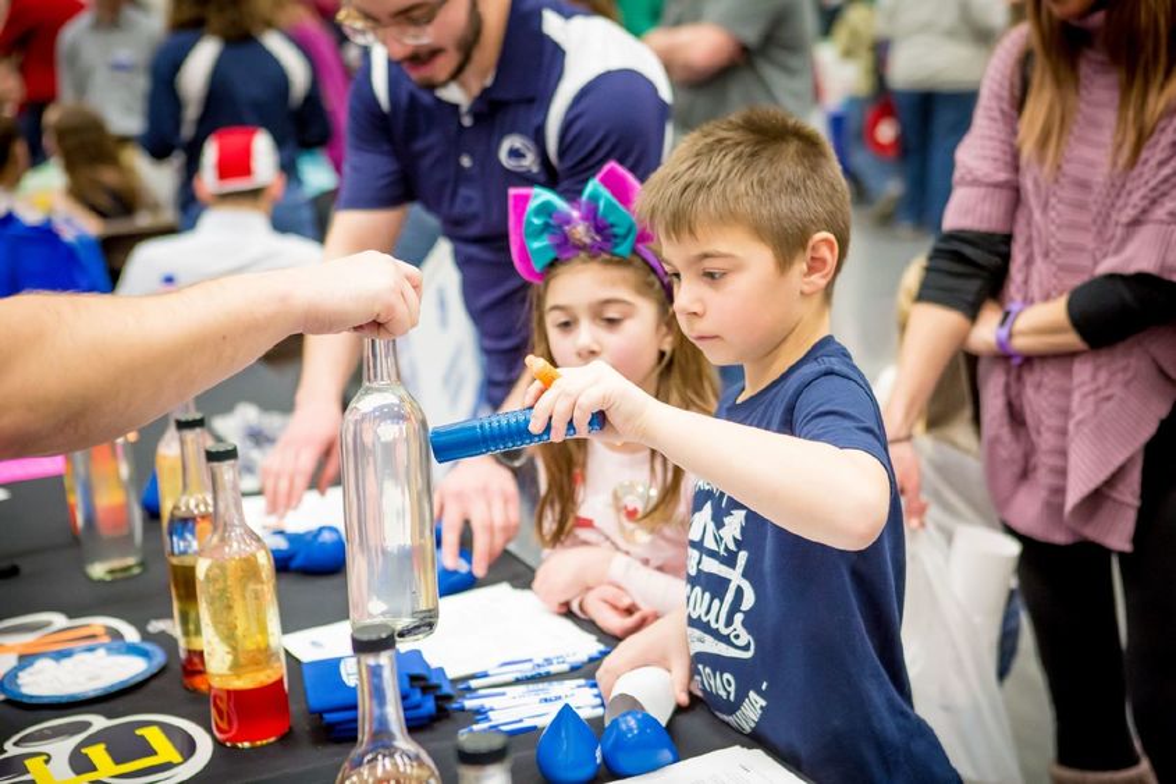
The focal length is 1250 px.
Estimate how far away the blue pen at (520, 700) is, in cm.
134.8
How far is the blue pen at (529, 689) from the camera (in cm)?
137.7
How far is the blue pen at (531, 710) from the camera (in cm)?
131.6
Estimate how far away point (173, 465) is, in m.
1.761
